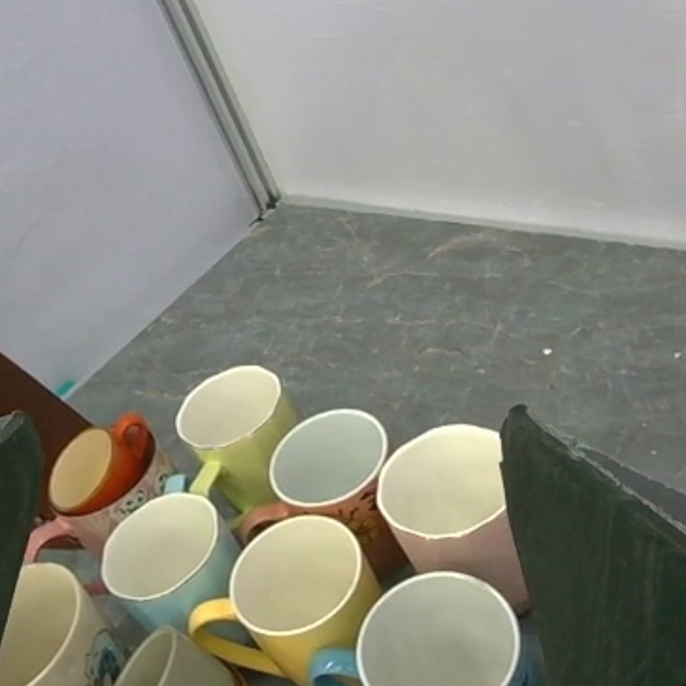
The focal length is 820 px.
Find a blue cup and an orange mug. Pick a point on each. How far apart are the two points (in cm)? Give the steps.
Blue cup: at (438, 664), depth ≈ 42.7 cm
Orange mug: at (100, 466), depth ≈ 56.5 cm
Difference across the image ≈ 22.3 cm
Depth difference = 56.5 - 42.7 = 13.8 cm
Distance = sqrt(difference across the image^2 + depth difference^2) = sqrt(22.3^2 + 13.8^2) = 26.2 cm
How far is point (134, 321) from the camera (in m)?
1.03
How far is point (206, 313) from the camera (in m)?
0.93
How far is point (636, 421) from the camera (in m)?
0.58
